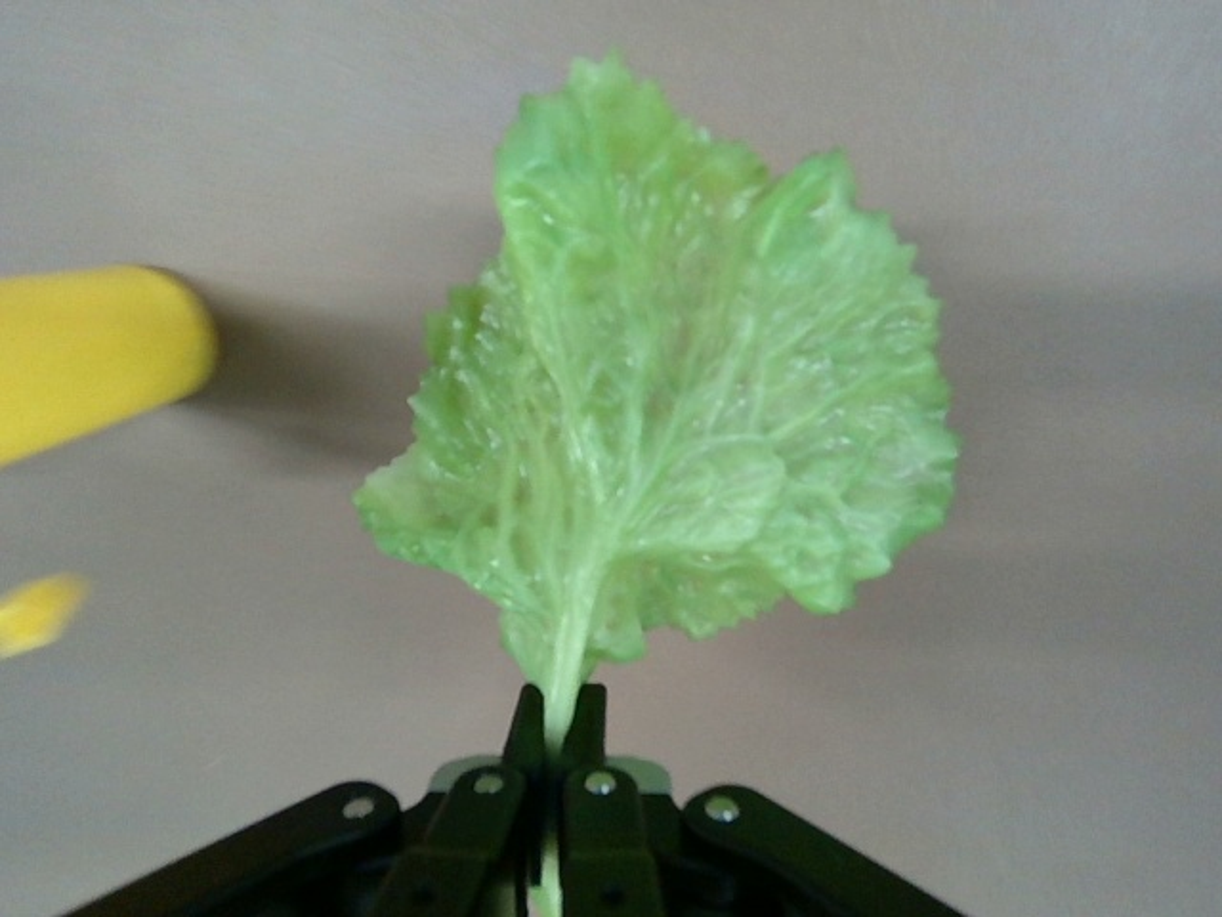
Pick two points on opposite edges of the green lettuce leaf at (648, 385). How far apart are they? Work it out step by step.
Real size ≈ 10.7 cm
Opposite edges: (442, 568), (854, 204)
Apparent size = sqrt((854 - 442)^2 + (568 - 204)^2) = 550 px
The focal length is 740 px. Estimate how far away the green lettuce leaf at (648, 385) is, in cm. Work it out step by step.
Depth = focal length * real size / apparent size = 740 * 10.7 / 550 = 14.4 cm
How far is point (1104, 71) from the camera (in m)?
0.190
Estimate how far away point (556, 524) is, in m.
0.144
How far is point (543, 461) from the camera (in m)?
0.144
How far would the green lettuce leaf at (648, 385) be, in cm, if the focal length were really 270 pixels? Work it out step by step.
Depth = focal length * real size / apparent size = 270 * 10.7 / 550 = 5.3 cm
